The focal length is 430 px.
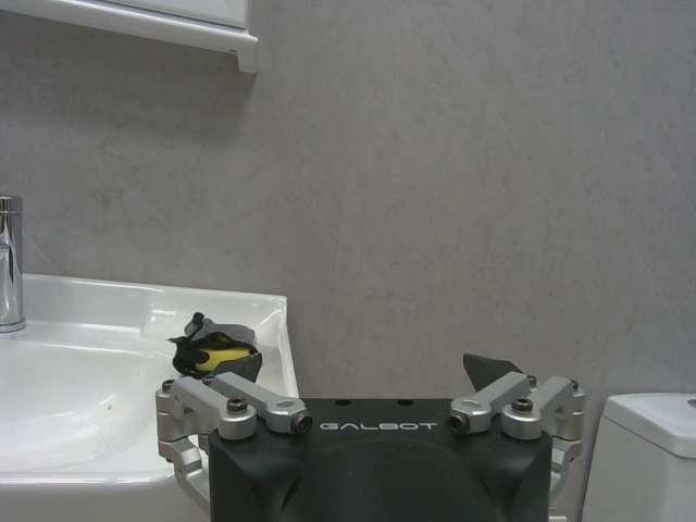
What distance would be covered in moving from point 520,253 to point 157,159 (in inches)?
26.72

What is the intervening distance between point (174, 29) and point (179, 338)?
413 millimetres

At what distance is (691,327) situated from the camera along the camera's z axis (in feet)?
3.012

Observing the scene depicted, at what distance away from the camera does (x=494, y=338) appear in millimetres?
834

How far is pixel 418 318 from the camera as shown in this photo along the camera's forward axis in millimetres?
799

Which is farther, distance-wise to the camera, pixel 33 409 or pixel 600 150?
pixel 600 150

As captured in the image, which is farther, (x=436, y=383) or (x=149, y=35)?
(x=436, y=383)

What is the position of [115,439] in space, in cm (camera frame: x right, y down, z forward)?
(-28.4, 22.1, 52.5)

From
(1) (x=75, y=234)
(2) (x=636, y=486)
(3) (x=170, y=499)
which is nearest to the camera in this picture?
(3) (x=170, y=499)

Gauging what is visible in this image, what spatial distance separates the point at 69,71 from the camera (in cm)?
64.7

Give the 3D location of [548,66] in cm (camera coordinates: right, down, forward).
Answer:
(38.8, -37.2, 79.5)

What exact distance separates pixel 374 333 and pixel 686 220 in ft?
2.331

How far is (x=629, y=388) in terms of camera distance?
904 millimetres

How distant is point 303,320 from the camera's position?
760 millimetres

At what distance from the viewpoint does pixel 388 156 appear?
75.6 centimetres

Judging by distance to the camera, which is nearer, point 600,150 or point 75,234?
point 75,234

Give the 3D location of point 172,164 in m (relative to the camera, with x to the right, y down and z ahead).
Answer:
(-0.279, -0.161, 0.689)

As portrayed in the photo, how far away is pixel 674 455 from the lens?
733mm

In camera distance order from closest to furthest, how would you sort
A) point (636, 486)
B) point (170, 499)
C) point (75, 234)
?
point (170, 499), point (75, 234), point (636, 486)

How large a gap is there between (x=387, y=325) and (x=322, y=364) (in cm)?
14.0

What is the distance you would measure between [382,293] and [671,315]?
2.134 ft

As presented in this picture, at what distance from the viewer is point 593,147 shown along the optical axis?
0.830m

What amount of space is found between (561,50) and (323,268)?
2.001ft
